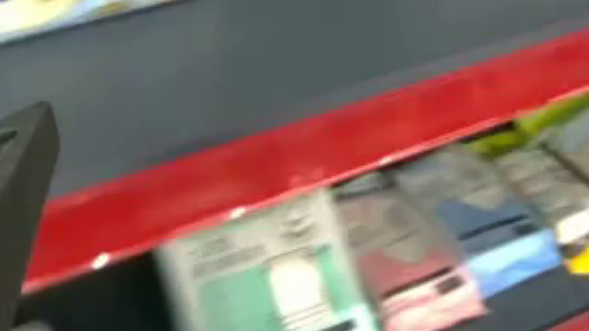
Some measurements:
The nearer to the camera, of point <516, 278> and point <532, 35>, is point <532, 35>.
The photo places point <149, 119> at a depth of 0.368m.
Looking at point <325, 41> and point <69, 170>, the camera sits closer to point <69, 170>.
From the viewpoint of this photo, point <351, 164> is 0.386m away.
Looking through the camera, point <87, 3> is about 0.431m away.
